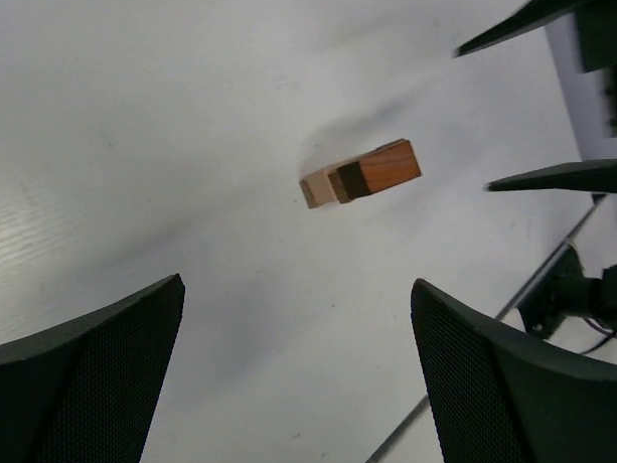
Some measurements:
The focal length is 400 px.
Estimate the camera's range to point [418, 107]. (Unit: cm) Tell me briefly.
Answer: Point [418, 107] sits about 49 centimetres away.
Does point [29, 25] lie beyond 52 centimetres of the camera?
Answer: no
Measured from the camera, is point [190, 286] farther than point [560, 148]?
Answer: no
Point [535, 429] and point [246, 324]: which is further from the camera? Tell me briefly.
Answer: Point [246, 324] is more distant.
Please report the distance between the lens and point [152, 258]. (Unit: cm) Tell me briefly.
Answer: It's 31 centimetres away.
